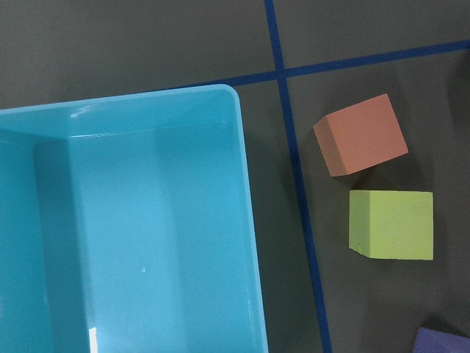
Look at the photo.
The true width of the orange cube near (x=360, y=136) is 3.1 inches.
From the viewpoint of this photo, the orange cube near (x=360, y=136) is 12.8 inches away.
